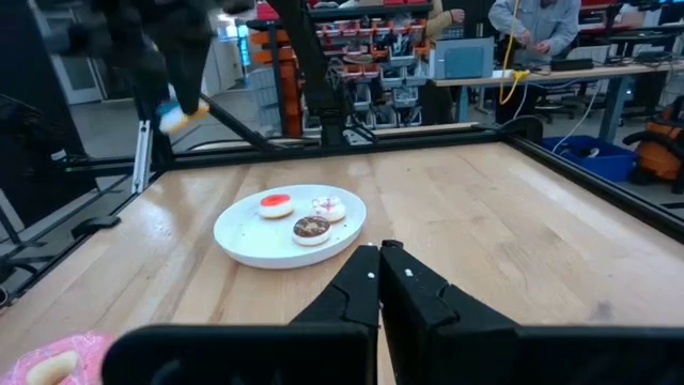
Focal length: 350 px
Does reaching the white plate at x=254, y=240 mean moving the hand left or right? Looks like left.
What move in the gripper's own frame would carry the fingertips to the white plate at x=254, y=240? Move the gripper 0.125 m to the left, 0.156 m down and 0.297 m forward.
